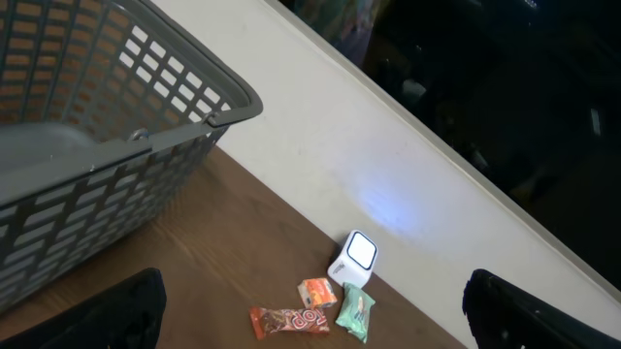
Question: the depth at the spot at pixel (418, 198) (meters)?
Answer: 0.778 meters

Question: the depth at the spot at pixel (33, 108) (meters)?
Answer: 0.445 meters

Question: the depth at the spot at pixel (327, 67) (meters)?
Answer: 0.728 meters

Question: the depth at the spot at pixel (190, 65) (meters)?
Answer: 0.458 meters

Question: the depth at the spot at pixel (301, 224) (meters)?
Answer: 0.809 meters

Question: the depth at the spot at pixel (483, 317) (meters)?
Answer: 0.085 meters

